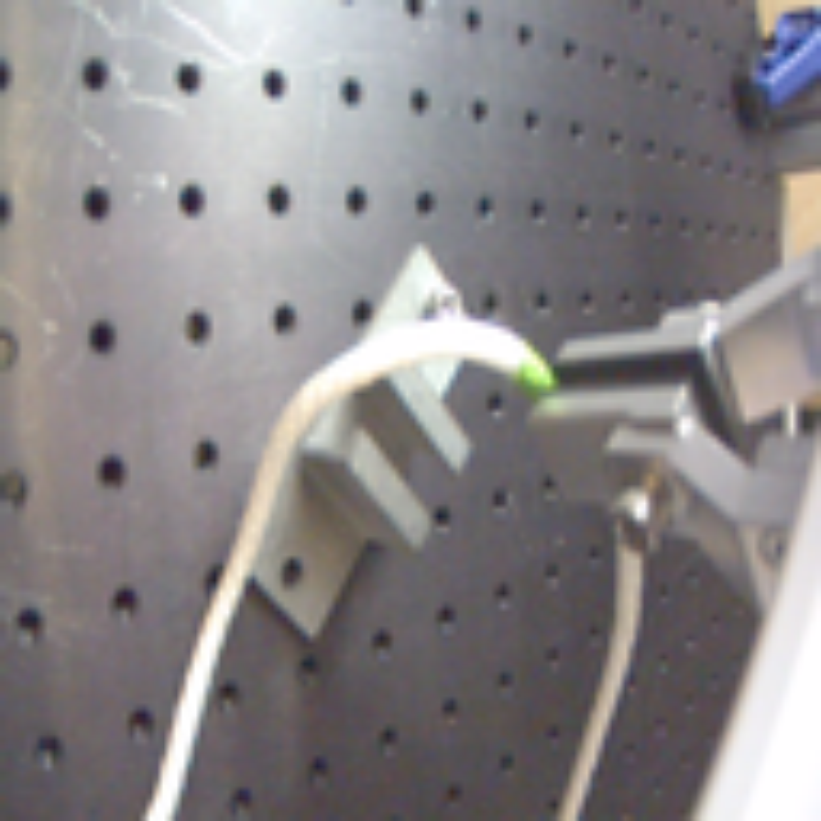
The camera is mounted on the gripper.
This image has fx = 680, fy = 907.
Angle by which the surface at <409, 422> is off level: 89°
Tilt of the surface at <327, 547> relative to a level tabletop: 2°
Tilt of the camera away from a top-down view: 36°
